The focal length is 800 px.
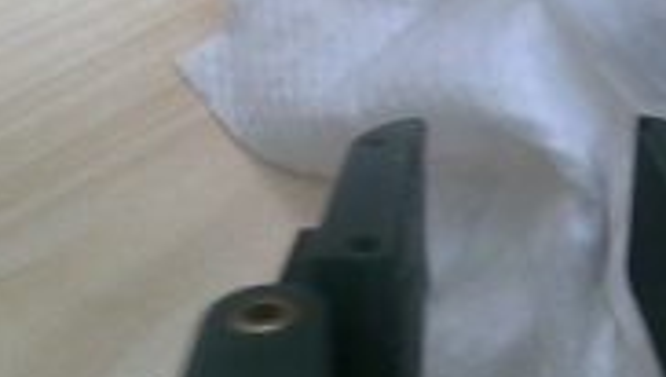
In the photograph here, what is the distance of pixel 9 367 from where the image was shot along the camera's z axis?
12.9 centimetres

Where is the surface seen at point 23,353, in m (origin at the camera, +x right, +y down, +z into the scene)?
(-0.046, 0.025, 0.130)

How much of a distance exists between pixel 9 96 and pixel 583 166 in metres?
0.11

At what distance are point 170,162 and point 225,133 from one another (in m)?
0.01

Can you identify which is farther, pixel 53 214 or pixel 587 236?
pixel 53 214

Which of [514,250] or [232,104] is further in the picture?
[232,104]

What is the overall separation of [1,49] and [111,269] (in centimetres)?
5.5

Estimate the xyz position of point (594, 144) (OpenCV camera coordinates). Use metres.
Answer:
(0.032, -0.005, 0.094)

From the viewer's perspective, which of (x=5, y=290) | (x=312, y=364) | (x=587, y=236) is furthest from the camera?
(x=5, y=290)

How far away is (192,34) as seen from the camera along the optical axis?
16.8 cm

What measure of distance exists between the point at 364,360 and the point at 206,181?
3.14 inches

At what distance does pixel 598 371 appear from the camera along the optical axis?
9.4cm

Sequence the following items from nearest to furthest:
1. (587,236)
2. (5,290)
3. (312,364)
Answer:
(312,364), (587,236), (5,290)

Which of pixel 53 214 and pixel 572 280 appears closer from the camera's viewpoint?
pixel 572 280

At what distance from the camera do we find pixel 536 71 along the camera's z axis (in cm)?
9.5

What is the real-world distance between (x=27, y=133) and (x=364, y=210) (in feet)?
0.31

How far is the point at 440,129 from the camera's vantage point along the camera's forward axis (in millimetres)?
104

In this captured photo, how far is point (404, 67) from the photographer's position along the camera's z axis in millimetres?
105

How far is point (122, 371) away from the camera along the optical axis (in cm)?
12.9

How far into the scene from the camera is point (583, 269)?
3.71 inches

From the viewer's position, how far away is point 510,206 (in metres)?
0.10

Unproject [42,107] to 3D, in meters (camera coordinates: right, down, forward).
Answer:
(-0.053, -0.015, 0.157)

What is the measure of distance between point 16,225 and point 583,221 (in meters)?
0.10
